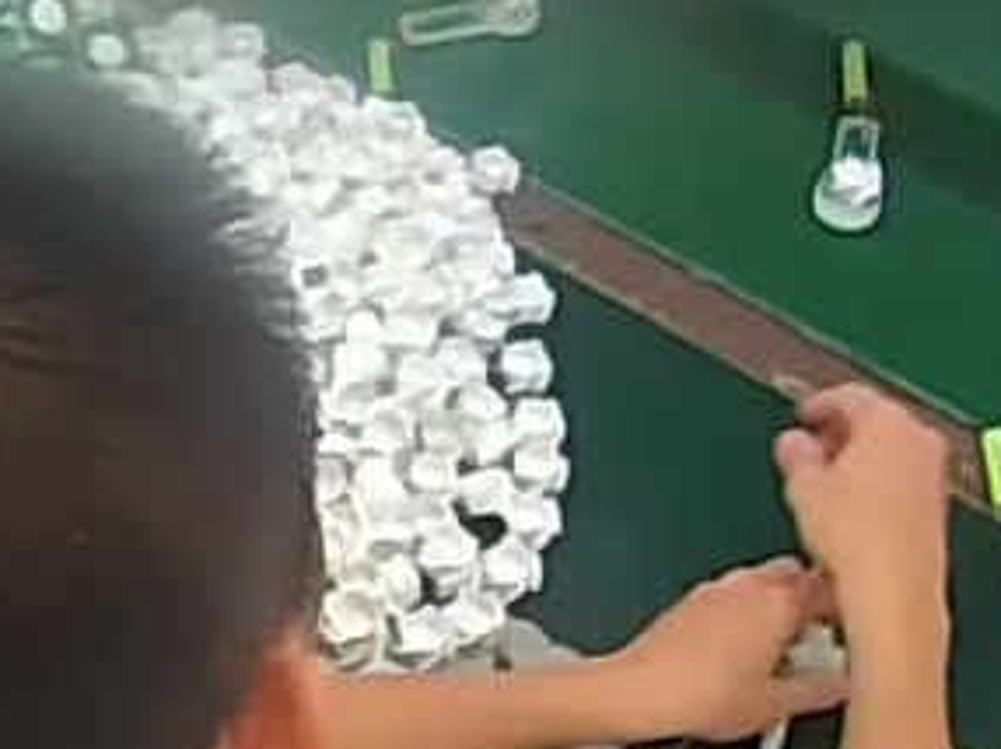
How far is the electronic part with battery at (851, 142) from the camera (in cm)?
123.6
